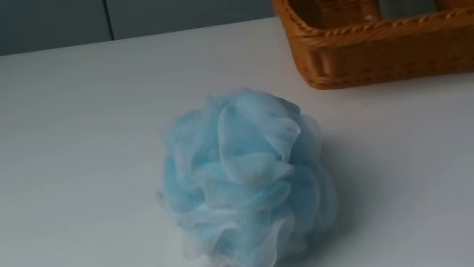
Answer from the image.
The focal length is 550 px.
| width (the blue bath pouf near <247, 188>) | 12.8 centimeters |
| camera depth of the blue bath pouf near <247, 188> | 39.4 centimeters |
